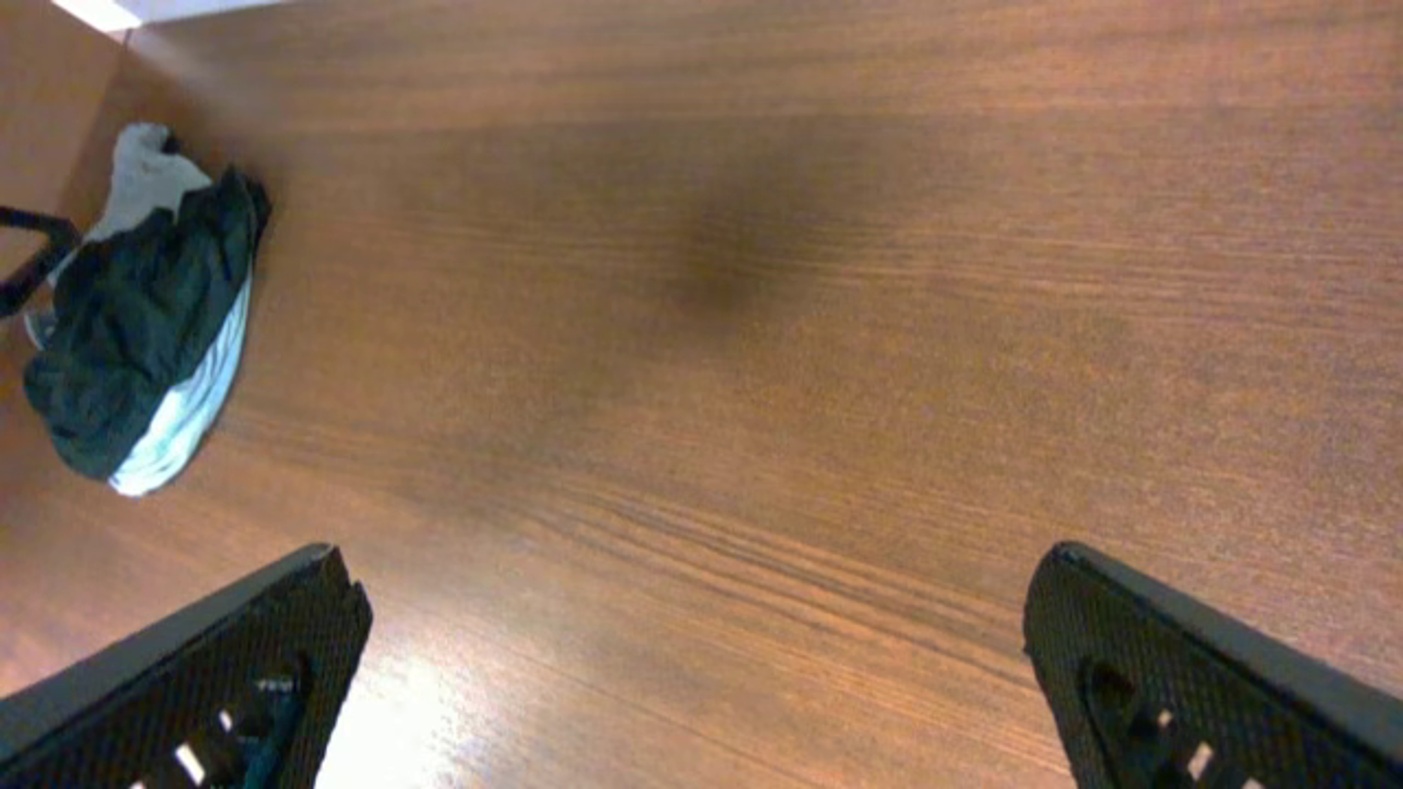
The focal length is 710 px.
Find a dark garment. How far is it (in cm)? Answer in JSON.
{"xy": [154, 281], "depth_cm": 59.9}
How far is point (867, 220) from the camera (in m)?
0.381
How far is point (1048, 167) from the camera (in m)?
0.348
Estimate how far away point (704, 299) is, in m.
0.411
